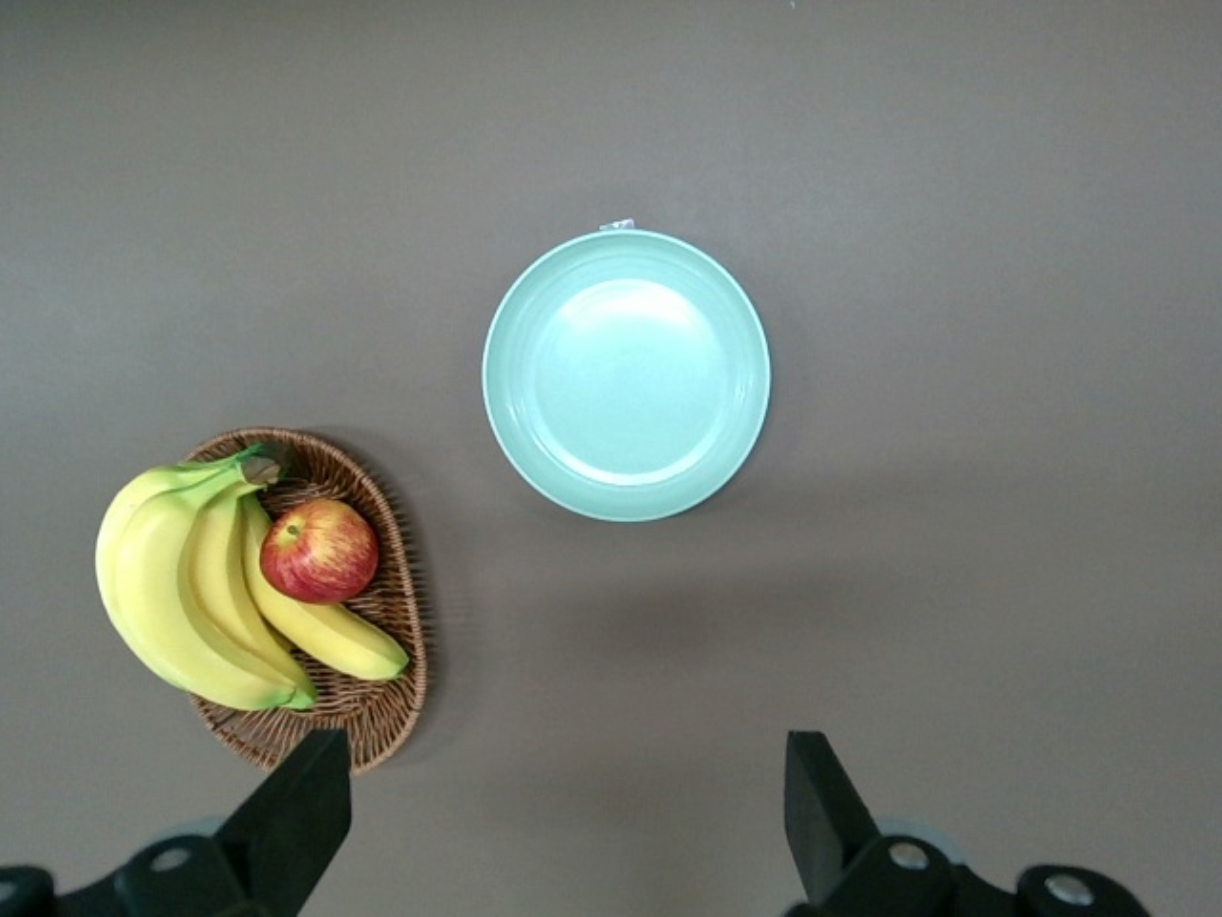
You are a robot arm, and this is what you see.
Say someone nudges the apple straight toward the middle of the picture. Would it slide right or left?
right
Which way should I slide the picture under the crop box to centre the apple, left or right?
right
If you stood in front of the camera, facing it, which way, left or right, would you turn your head to look straight at the woven wicker basket at 379,711?
right
Is it true that the part of the woven wicker basket at 379,711 is anywhere but the right half of the image?
yes
